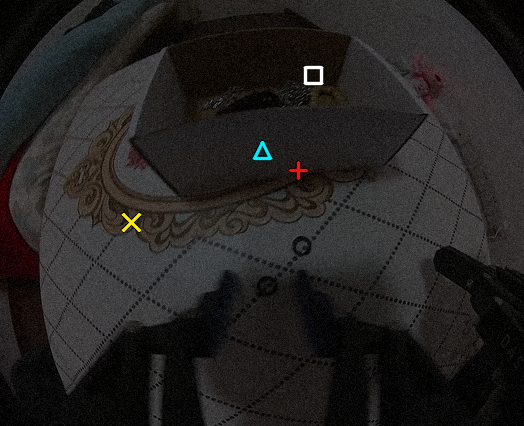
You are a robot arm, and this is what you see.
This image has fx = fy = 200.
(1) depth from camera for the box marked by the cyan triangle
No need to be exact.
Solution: 110 mm
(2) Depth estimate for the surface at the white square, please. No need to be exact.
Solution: 165 mm
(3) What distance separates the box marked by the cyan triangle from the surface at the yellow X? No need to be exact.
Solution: 117 mm
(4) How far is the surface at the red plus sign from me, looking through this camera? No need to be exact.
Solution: 139 mm
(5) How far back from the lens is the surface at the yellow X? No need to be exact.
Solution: 138 mm
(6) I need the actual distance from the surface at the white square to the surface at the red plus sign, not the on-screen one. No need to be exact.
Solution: 123 mm
